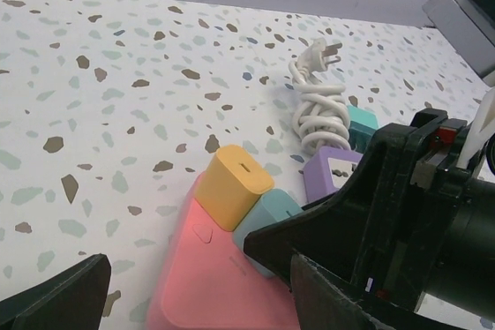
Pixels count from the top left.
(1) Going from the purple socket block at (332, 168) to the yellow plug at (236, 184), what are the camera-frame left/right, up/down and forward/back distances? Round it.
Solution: Left by 9 cm, down by 2 cm and back by 10 cm
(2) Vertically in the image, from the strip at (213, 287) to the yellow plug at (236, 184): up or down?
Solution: Up
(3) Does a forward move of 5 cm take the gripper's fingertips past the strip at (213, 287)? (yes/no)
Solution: Yes
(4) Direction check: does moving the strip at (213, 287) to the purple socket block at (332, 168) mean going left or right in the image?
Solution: Right
